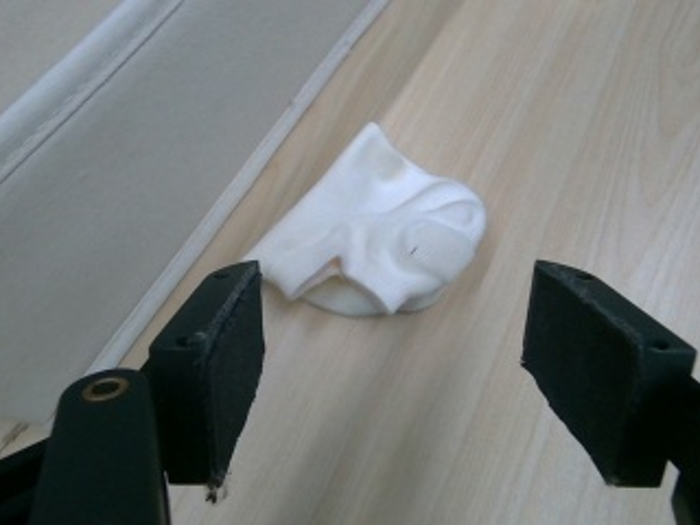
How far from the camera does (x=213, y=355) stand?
72 mm

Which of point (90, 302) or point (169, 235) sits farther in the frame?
point (169, 235)

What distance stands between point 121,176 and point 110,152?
0.036ft

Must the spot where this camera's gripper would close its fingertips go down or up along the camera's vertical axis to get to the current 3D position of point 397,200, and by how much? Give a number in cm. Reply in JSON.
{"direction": "up", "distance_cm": 3.5}

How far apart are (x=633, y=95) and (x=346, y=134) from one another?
0.489 feet

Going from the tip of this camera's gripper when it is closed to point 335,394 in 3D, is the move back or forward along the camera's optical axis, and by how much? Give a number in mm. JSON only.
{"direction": "forward", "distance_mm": 77}

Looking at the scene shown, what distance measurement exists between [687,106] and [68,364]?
0.307 metres

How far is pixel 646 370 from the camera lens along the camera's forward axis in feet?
0.223

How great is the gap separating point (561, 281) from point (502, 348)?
110 mm

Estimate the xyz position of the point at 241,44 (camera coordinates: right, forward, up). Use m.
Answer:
(-0.043, 0.187, 0.086)

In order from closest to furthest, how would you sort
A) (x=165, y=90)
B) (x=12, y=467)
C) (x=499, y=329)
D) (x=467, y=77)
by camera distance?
(x=12, y=467)
(x=165, y=90)
(x=499, y=329)
(x=467, y=77)

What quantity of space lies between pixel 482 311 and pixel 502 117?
0.106 metres

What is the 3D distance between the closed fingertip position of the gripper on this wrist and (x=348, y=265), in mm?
77

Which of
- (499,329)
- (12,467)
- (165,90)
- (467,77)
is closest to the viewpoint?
(12,467)

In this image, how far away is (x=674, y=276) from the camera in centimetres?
20.0

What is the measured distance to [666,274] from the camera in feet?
0.660

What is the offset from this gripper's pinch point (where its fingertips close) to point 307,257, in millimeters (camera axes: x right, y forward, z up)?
(-28, 79, 10)

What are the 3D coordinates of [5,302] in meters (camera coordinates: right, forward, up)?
(-0.104, 0.144, -0.012)

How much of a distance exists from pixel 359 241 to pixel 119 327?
10.6 cm

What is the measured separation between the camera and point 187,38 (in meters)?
0.161

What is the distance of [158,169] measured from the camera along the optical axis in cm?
17.6

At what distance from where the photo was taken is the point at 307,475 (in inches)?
7.04

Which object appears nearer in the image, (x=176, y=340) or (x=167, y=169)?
(x=176, y=340)

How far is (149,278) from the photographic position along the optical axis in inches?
7.89

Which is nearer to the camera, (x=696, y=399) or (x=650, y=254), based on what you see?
(x=696, y=399)

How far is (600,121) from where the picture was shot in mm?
236

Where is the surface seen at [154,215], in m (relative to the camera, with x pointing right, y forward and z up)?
(-0.076, 0.186, 0.018)
